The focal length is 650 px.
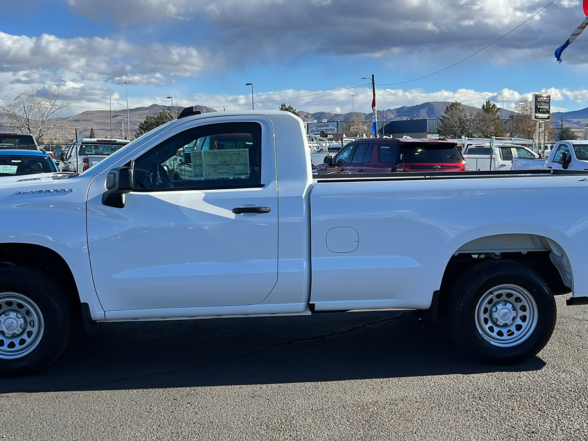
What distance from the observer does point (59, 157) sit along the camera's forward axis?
3580 centimetres

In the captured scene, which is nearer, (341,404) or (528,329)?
(341,404)

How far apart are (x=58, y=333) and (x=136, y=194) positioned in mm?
1227

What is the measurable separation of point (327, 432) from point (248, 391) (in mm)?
875

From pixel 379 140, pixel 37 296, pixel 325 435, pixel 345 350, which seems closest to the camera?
pixel 325 435

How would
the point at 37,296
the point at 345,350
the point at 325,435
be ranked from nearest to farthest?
1. the point at 325,435
2. the point at 37,296
3. the point at 345,350

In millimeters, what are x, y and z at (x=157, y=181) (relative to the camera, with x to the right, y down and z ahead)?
(-1046, -303, 4929)

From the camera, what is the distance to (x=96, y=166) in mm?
4955

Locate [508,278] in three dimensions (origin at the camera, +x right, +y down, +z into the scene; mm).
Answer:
(1694, 454, 5151)

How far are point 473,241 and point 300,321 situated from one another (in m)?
2.13

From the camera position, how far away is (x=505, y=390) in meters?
4.73

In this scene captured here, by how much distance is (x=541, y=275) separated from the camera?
5617 millimetres

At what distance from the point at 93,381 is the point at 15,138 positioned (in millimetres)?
19632

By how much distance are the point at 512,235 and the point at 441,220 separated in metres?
0.76

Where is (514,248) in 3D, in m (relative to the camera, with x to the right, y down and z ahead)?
(1.81, 0.23, 5.35)

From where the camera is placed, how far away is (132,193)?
4804 millimetres

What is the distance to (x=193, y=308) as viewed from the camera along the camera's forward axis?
4.92 m

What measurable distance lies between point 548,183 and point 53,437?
4.00 m

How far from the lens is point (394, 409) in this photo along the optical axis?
436cm

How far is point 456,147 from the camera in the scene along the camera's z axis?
1550cm

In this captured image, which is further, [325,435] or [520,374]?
[520,374]

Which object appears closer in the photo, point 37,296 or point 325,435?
point 325,435

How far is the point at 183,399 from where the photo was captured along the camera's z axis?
453cm
